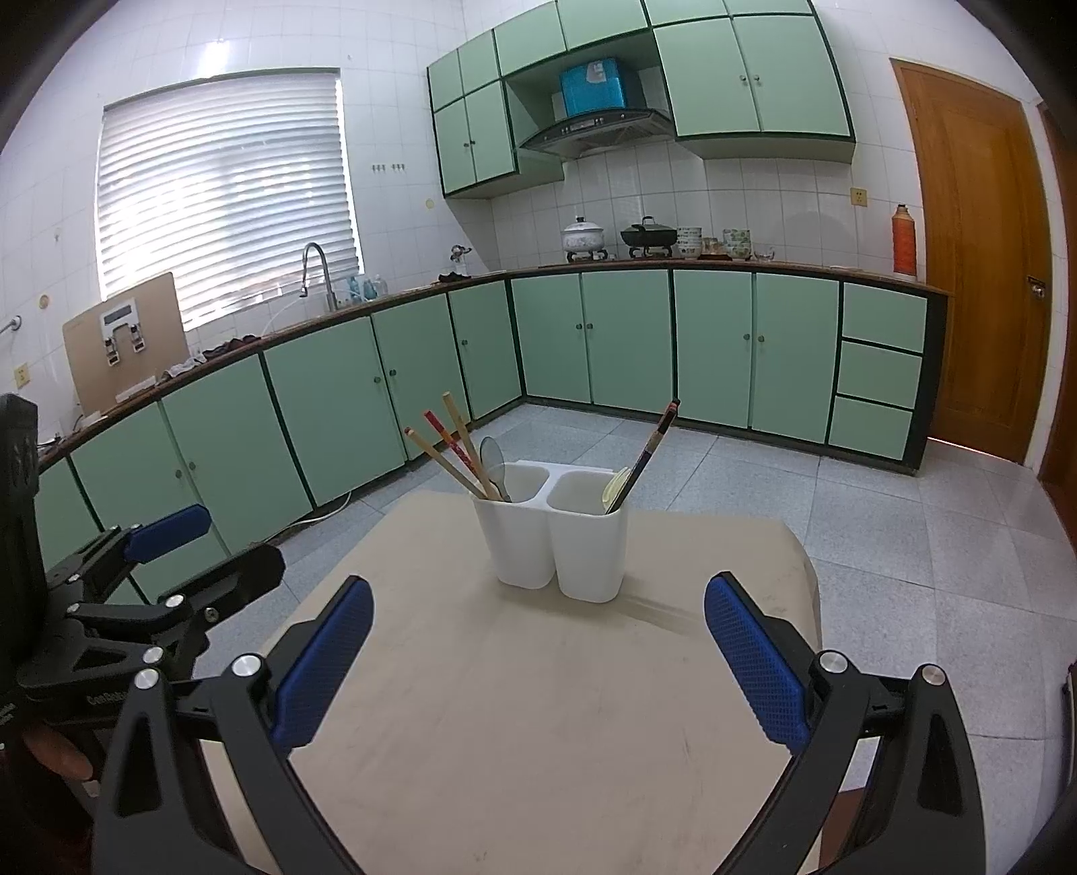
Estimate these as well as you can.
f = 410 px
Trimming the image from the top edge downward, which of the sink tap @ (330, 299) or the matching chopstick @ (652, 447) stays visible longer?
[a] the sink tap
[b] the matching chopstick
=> [b]
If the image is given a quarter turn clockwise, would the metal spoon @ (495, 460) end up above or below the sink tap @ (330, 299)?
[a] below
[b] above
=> [a]
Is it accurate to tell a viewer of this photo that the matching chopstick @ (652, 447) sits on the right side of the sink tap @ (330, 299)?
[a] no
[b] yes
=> [b]
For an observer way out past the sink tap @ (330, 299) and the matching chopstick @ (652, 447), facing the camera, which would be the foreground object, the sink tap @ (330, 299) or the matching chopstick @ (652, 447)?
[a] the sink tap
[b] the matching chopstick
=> [a]
